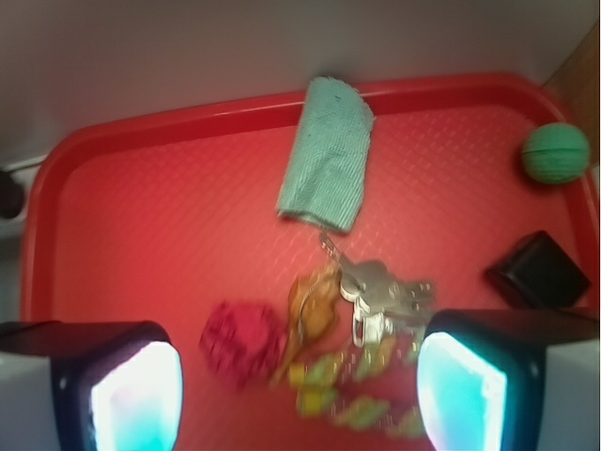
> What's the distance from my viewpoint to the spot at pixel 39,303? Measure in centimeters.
Depth: 21.6 cm.
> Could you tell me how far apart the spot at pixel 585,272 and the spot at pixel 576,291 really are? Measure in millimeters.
I get 33 mm.
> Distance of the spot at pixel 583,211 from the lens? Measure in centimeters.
Around 18.8 cm.
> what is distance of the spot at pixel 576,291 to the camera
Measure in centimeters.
Somewhere near 16.9 cm.
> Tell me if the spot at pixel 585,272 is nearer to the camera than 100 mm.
No.
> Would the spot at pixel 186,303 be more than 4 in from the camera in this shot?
Yes.
